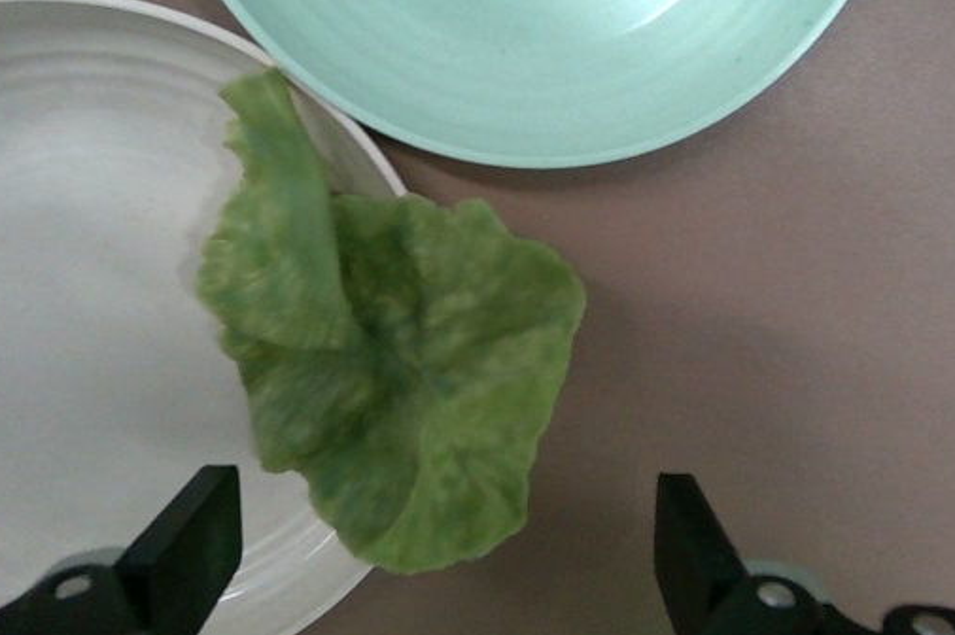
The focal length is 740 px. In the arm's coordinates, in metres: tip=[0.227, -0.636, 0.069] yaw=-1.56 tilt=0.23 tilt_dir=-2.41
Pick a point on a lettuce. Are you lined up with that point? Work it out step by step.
Lettuce: pixel (398, 377)
Going straight down, the gripper lands at: (440, 447)
Error right in the picture ≈ -0.010 m
Error up in the picture ≈ 0.009 m
Picture right, in the arm's axes = (cos(yaw), sin(yaw)) = (cos(-1.56), sin(-1.56)) = (0.011, -1.000)
Picture up, in the arm's axes = (-sin(yaw), cos(yaw)) = (1.000, 0.011)
Move = error right · picture right + error up · picture up = -0.010 · (0.011, -1.000) + 0.009 · (1.000, 0.011) = (0.009, 0.010) m
Goal = tip + move = (0.227, -0.636) + (0.009, 0.010) = (0.236, -0.626) m
Length of the move = √(0.009² + 0.010²) = 0.013 m
Lined up (within 0.02 m)? 0.013 < 0.02, so yes
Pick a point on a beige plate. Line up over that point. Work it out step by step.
Beige plate: pixel (38, 341)
Going straight down, the gripper lands at: (440, 447)
Error right in the picture ≈ -0.111 m
Error up in the picture ≈ 0.021 m
Picture right, in the arm's axes = (cos(yaw), sin(yaw)) = (cos(-1.56), sin(-1.56)) = (0.011, -1.000)
Picture up, in the arm's axes = (-sin(yaw), cos(yaw)) = (1.000, 0.011)
Move = error right · picture right + error up · picture up = -0.111 · (0.011, -1.000) + 0.021 · (1.000, 0.011) = (0.020, 0.111) m
Goal = tip + move = (0.227, -0.636) + (0.020, 0.111) = (0.247, -0.525) m
Length of the move = √(0.020² + 0.111²) = 0.113 m
Lined up already (within 0.02 m)? 0.113 ≥ 0.02, so no
